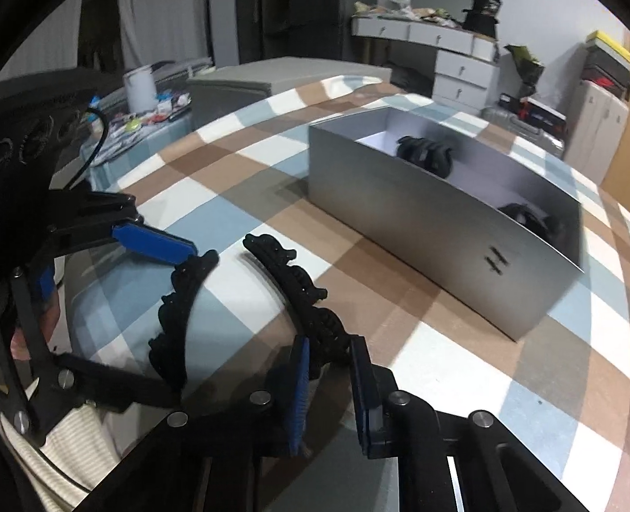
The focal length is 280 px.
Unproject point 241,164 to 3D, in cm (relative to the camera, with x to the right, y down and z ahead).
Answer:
(-7.6, -9.5, 26.7)

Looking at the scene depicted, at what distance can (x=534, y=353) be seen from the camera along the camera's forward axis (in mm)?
118

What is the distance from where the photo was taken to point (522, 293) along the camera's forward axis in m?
0.110

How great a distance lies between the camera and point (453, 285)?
0.478 ft

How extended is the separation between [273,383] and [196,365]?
62mm

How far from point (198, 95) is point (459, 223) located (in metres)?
0.718

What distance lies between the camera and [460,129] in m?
0.373

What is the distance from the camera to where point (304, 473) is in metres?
0.089

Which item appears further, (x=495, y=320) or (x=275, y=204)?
(x=275, y=204)

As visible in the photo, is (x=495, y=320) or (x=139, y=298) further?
(x=139, y=298)

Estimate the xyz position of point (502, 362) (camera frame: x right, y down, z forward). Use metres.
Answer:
(0.103, 0.058, 0.118)

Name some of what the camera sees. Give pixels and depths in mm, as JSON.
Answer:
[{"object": "cluttered side table", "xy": [139, 140], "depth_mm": 643}, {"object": "silver open box", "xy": [434, 230], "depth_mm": 139}]

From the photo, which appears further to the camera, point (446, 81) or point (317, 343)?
point (446, 81)

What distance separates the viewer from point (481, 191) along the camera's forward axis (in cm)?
18.9

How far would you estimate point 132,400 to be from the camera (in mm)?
79

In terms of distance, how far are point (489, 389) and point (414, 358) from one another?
46 mm

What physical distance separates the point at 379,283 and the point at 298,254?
0.054 metres

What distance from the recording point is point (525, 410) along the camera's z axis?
9.6cm
